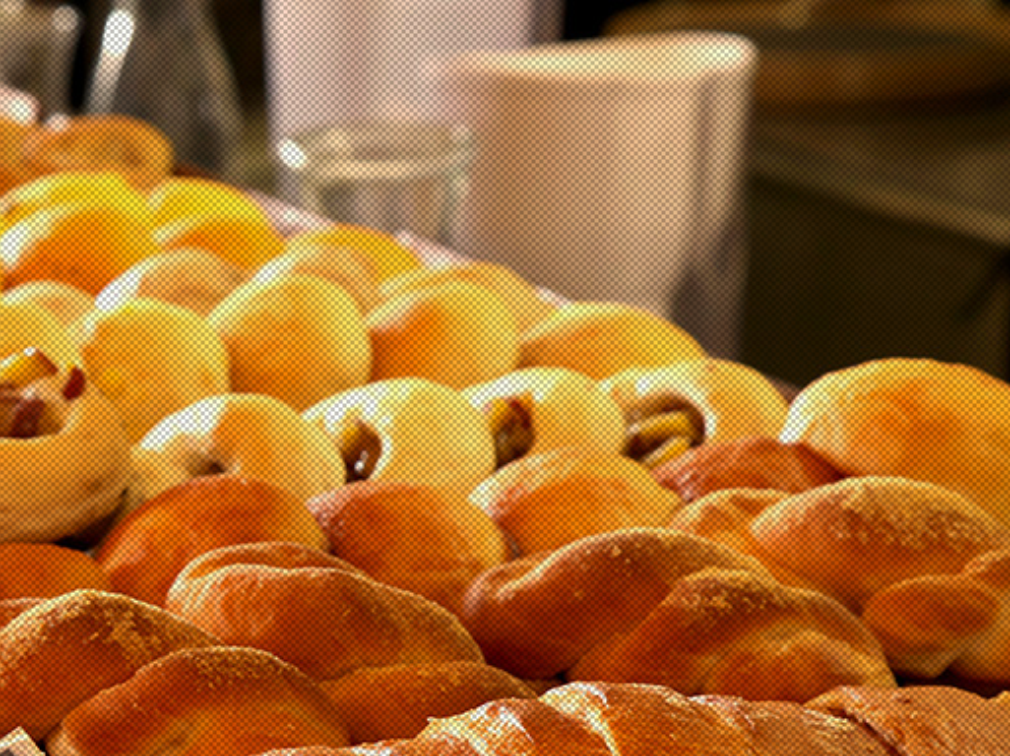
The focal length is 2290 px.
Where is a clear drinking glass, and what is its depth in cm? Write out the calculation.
Position in the image: (382, 174)
Edge pixels: (280, 164), (465, 184)
Apparent size = sqrt((465 - 280)**2 + (184 - 164)**2) = 186 px
Real size ~ 8.5 cm
Distance from the camera = focal length * real size / apparent size = 2290 * 8.5 / 186 = 104.7 cm
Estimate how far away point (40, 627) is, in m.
0.546
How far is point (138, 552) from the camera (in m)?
0.615
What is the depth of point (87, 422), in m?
0.637
